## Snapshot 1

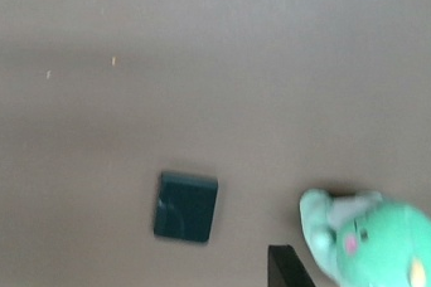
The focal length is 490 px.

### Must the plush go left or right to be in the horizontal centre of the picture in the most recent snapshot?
left

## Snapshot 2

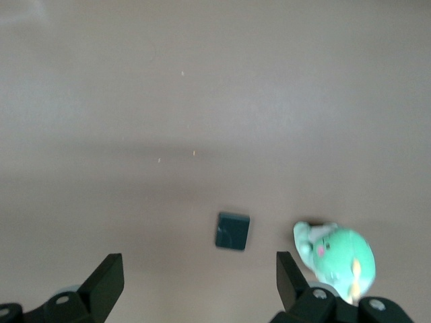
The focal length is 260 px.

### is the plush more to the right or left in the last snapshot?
right

